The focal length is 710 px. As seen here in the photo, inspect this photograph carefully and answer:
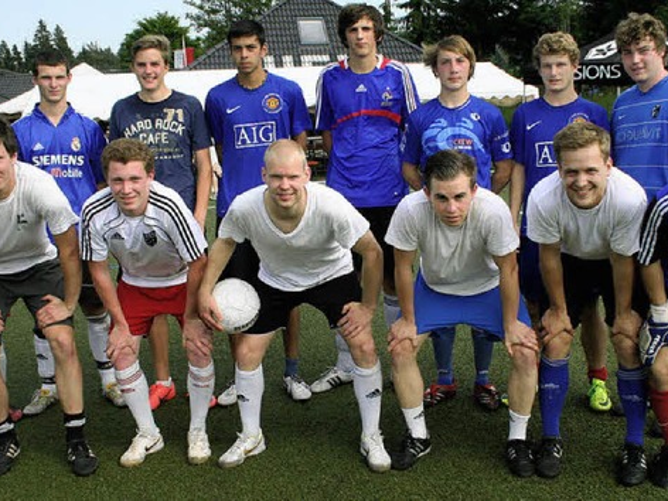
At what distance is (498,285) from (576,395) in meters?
1.08

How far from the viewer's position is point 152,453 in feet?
11.9

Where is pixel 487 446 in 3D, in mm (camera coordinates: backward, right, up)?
(-3511, 762, -972)

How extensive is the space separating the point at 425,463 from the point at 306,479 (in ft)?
1.87

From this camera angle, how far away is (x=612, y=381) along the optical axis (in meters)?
4.18

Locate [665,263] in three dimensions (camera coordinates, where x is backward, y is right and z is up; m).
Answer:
(-3.13, 1.47, -0.06)

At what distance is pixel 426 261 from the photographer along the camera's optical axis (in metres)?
3.41

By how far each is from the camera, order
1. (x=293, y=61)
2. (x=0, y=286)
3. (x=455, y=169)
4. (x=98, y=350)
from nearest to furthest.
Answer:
(x=455, y=169)
(x=0, y=286)
(x=98, y=350)
(x=293, y=61)

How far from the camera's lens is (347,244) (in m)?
3.31

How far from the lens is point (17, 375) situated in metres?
4.83

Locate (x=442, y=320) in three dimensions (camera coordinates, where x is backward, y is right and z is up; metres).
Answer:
(-3.40, 0.52, -0.34)

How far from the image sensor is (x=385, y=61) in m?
4.20

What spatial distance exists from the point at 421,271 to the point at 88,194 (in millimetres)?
1989

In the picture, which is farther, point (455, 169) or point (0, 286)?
point (0, 286)

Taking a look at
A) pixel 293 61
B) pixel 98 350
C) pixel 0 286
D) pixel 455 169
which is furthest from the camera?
pixel 293 61

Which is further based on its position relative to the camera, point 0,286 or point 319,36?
point 319,36

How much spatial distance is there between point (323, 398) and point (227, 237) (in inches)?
52.7

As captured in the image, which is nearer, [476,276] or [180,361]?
[476,276]

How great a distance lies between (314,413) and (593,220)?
188 cm

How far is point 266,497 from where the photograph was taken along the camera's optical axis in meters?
3.13

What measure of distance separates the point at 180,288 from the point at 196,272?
38cm

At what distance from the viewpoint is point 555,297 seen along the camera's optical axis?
3252 mm

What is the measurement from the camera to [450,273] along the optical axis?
3.39m
